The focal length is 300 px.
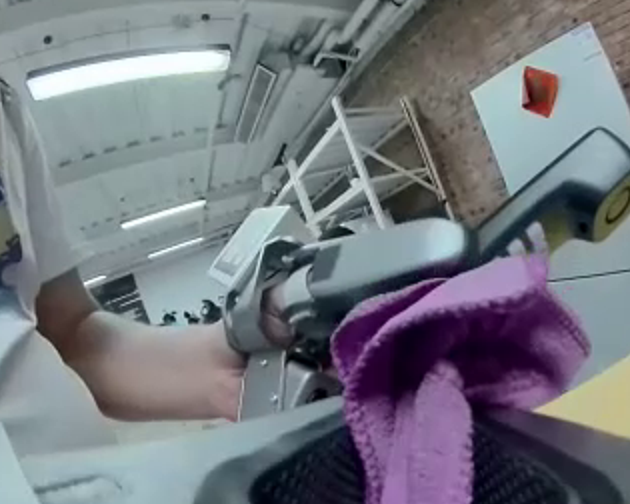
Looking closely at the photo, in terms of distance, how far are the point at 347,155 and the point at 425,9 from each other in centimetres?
125.1

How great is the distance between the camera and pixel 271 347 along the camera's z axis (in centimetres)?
16.3

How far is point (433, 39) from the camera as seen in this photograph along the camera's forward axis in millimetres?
1650

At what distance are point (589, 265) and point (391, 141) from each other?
182.0cm

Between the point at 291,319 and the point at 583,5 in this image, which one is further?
the point at 583,5

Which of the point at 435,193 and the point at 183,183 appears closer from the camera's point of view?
the point at 435,193

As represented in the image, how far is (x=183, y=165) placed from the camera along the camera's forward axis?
3.860 metres

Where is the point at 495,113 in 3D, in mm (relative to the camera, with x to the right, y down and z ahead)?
(634, -529, 919)

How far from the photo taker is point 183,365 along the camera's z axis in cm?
20.8

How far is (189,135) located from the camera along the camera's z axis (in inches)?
128.67

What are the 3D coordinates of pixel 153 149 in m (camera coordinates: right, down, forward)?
(-1.750, -1.060, 3.134)

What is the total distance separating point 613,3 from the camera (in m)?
0.679

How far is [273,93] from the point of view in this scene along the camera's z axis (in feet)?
8.363

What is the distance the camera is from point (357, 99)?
253.8 centimetres

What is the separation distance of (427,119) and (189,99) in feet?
6.953

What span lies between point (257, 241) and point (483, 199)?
190.2 cm

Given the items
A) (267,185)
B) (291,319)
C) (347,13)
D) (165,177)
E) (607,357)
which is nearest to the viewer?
(291,319)

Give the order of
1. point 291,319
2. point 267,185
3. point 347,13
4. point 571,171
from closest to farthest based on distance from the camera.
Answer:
point 571,171 < point 291,319 < point 347,13 < point 267,185

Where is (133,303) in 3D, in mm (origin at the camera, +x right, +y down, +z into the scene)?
(-3286, 877, 5329)

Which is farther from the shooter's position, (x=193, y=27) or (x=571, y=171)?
(x=193, y=27)

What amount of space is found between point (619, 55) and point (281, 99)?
8.144ft

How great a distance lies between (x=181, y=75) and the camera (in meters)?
2.298

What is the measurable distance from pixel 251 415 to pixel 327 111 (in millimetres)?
3076
